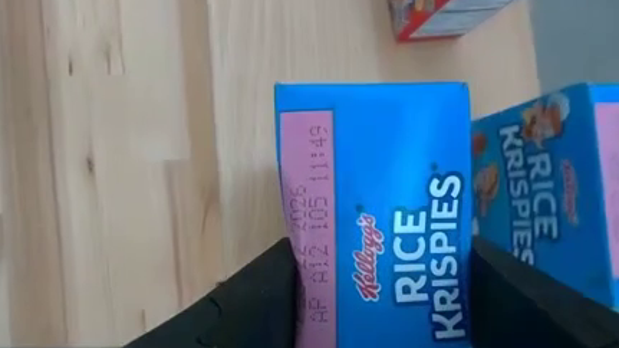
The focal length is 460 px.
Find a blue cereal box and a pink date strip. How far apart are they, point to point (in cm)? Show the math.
Blue cereal box: pixel (374, 140), depth ≈ 9.6 cm
Pink date strip: pixel (306, 127), depth ≈ 9.7 cm
Offset across the image ≈ 1.4 cm
Depth offset = 9.7 − 9.6 = 0.1 cm
Total distance = √(offset across the image² + depth offset²) = √(1.4² + 0.1²) = 1.4 cm
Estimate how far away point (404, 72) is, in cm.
26.1
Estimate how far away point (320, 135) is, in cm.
9.6
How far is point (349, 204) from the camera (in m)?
0.095
